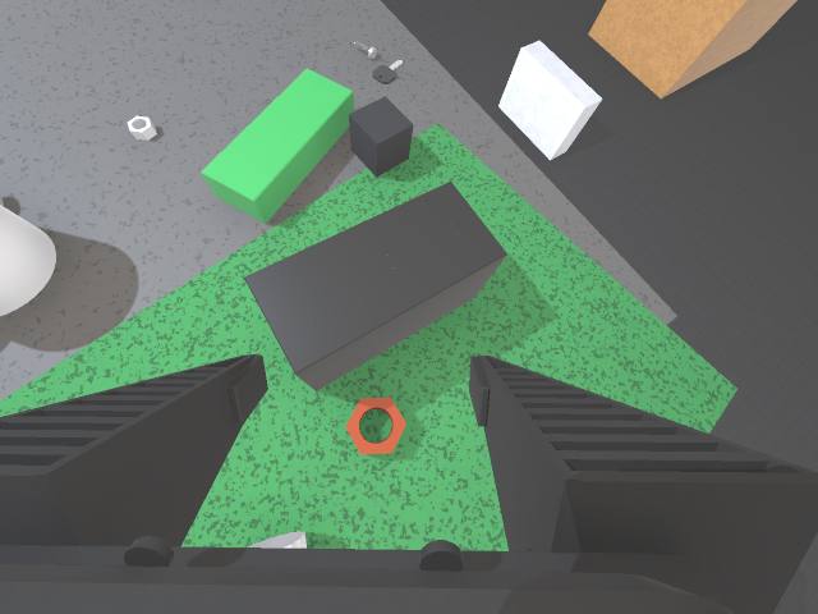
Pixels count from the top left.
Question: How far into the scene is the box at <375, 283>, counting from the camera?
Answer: Approximately 22.0 cm.

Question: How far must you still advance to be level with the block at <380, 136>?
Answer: Approximately 26.0 cm.

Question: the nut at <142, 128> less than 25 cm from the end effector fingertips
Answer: Nope.

